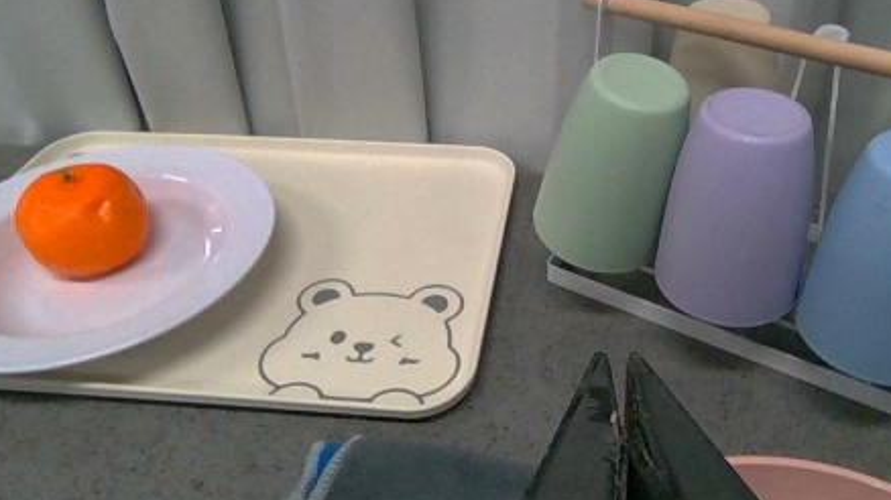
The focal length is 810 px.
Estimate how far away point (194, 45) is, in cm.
60.6
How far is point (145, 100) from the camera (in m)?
0.639
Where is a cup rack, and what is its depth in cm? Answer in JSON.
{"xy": [776, 346], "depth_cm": 46.0}
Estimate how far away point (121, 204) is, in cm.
51.1
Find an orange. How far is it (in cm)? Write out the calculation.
Pixel: (78, 214)
Endpoints: (66, 168), (101, 274)
Apparent size = √((101 − 66)² + (274 − 168)²) = 112 px
Actual size ≈ 7.1 cm
Depth = focal length × actual size ÷ apparent size = 810 × 7.1 ÷ 112 = 51.3 cm
